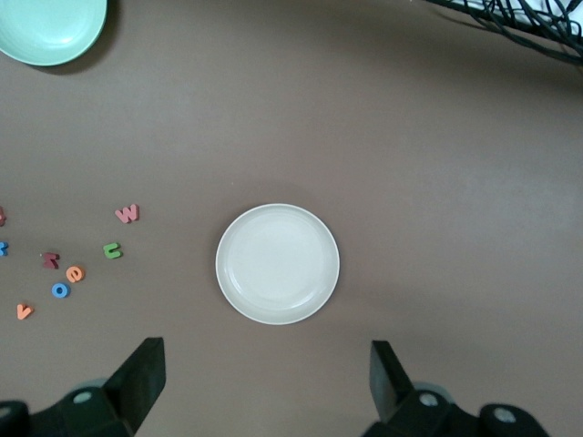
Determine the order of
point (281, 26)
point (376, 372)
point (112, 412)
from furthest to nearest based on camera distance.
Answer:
1. point (281, 26)
2. point (376, 372)
3. point (112, 412)

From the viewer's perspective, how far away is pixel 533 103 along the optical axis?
573mm

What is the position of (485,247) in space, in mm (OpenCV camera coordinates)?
(326, 46, 594)

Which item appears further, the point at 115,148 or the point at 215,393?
the point at 215,393

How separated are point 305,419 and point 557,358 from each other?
455mm

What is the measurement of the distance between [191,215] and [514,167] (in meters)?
0.54

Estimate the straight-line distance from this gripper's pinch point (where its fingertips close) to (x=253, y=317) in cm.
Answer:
43.3

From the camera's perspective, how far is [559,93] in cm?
57.3

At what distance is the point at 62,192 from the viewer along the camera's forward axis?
573mm

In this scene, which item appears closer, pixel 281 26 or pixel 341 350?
pixel 281 26

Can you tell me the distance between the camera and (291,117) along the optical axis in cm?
56.8

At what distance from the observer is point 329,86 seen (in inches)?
22.23

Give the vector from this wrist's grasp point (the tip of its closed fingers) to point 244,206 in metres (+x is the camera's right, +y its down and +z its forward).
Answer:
(-0.070, -0.082, 0.417)

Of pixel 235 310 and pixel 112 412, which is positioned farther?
pixel 235 310

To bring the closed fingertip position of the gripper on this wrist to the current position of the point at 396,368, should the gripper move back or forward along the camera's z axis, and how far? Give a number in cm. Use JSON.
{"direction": "back", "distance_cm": 4.1}

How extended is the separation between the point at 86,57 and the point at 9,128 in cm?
16.9

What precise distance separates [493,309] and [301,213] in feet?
1.23

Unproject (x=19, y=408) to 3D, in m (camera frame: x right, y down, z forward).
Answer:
(-0.076, 0.052, 0.097)

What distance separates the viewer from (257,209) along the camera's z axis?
561mm

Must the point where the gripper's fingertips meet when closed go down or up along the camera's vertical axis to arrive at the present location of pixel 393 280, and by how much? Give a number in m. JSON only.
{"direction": "down", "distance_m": 0.044}

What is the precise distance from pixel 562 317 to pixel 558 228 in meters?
0.16

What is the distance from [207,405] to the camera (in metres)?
0.61

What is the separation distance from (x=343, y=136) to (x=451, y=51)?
0.22 meters

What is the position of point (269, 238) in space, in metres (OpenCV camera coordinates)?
(-0.040, 0.030, 0.580)

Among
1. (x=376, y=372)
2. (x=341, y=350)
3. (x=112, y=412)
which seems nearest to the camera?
(x=112, y=412)

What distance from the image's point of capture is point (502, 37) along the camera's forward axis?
22.15 inches

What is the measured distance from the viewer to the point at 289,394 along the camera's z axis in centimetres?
61.2
